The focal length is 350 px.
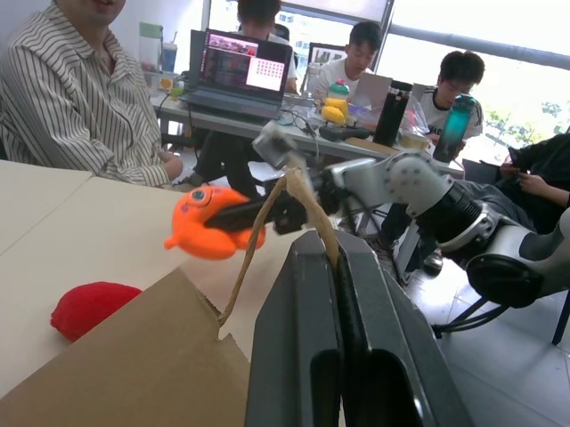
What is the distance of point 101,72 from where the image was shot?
0.914m

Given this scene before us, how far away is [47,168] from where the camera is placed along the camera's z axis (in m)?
0.671

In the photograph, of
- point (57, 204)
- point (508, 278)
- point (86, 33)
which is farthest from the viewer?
point (86, 33)

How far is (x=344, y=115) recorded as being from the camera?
131.6 cm

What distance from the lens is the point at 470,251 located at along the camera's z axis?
0.369m

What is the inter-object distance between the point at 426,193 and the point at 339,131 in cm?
79.4

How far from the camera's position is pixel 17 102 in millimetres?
813

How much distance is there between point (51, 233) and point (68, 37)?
60.8cm

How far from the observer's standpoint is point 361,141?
45.38 inches

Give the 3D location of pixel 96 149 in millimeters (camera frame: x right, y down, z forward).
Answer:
(-476, -165, 912)

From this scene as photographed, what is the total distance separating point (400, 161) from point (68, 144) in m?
0.800

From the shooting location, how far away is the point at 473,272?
359mm

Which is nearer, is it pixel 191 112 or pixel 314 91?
pixel 191 112

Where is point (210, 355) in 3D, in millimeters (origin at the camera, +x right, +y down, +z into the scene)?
(-28, 57, 140)

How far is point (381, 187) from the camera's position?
15.16 inches

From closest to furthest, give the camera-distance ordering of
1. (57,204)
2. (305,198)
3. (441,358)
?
(441,358)
(305,198)
(57,204)

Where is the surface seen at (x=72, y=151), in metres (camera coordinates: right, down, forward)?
(-0.512, -0.153, 0.866)

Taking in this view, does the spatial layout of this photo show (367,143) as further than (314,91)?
No

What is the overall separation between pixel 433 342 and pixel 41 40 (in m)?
1.027

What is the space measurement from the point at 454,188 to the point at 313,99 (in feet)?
3.898

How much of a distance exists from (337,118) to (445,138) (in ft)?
1.222

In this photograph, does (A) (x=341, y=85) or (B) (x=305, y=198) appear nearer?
(B) (x=305, y=198)

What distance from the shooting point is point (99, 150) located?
0.919 m
